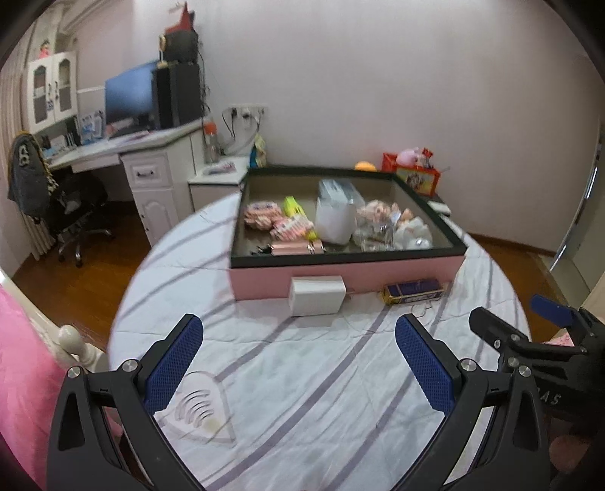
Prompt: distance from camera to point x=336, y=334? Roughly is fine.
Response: It's 21 cm away.

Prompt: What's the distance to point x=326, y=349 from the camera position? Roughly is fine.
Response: Maybe 20 cm.

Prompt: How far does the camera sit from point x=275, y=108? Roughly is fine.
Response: Point x=275, y=108 sits about 120 cm away.

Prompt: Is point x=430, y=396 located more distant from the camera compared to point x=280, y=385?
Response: no

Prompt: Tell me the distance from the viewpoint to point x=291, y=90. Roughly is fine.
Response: Its depth is about 112 cm.

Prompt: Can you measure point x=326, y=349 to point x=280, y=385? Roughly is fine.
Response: Roughly 5 cm.

